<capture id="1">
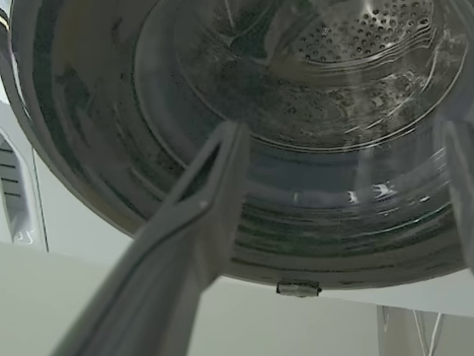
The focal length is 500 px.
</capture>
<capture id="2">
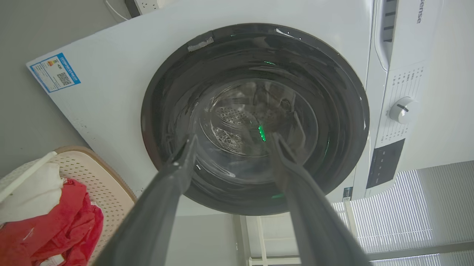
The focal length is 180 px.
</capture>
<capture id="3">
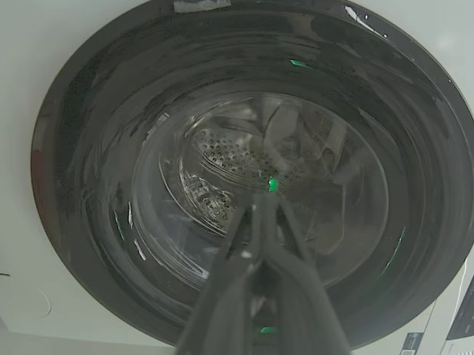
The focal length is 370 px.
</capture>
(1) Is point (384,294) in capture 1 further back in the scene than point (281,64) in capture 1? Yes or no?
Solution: yes
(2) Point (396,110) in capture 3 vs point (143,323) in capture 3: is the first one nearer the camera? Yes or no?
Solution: yes
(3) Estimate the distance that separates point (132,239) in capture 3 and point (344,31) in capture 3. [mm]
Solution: I get 357 millimetres.
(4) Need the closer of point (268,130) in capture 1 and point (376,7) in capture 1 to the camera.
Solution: The closer one is point (376,7) in capture 1.
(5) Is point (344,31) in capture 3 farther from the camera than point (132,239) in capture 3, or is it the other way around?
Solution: The farther one is point (132,239) in capture 3.
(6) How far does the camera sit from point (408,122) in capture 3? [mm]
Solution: Point (408,122) in capture 3 sits about 345 millimetres away.
